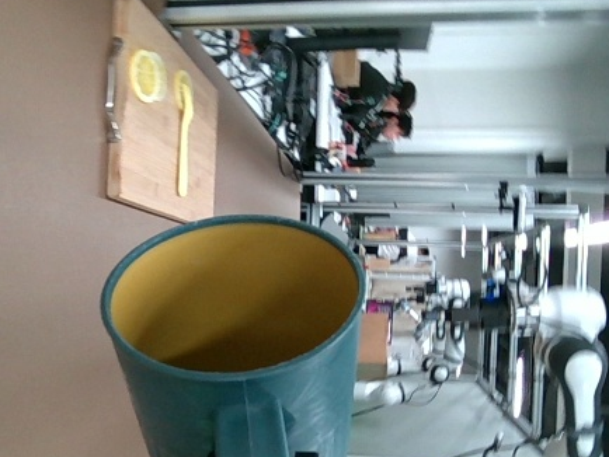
How far away does point (x=594, y=317) sit from the point where this was shot?
Answer:
101 cm.
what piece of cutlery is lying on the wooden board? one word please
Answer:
spoon
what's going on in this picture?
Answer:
a camera turned on its side looks over a table in a robotics lab, with a teal mug up close, a wooden board holding a yellow spoon and a lemon slice, and robot arms and people in the background.
Next, the distance between the cup @ (x=236, y=353) and point (x=286, y=400).
Answer:
7 cm.
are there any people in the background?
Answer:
yes, a couple of people with dark hair can be seen in the background.
